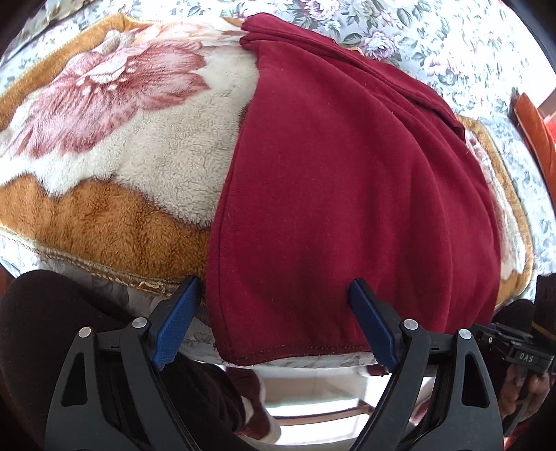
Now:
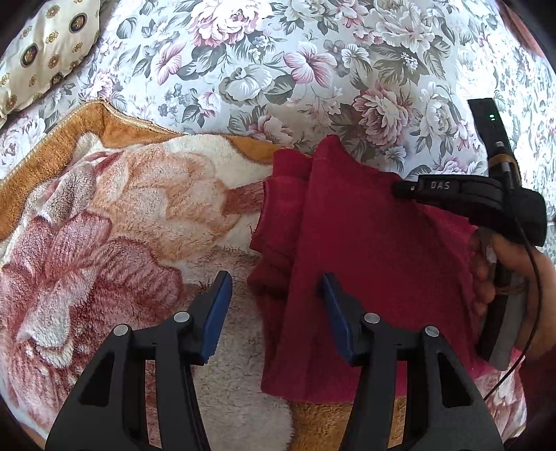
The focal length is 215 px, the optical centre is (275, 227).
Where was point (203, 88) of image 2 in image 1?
out of view
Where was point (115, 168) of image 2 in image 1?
[148, 30]
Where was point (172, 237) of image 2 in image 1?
[194, 38]
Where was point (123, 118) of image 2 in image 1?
[139, 21]
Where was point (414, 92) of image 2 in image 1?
out of view
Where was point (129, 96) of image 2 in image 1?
[146, 7]
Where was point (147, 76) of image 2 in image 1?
out of view
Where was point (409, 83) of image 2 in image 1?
out of view
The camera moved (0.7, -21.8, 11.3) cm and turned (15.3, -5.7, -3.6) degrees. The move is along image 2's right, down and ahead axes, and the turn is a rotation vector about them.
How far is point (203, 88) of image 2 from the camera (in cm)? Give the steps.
Match in image 1: out of view, so can't triangulate
Depth by eye ≈ 23.4 cm
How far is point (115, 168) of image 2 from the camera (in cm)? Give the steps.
Match in image 1: (148, 30)
Lens distortion: too large to triangulate
Depth by eye ≈ 18.4 cm
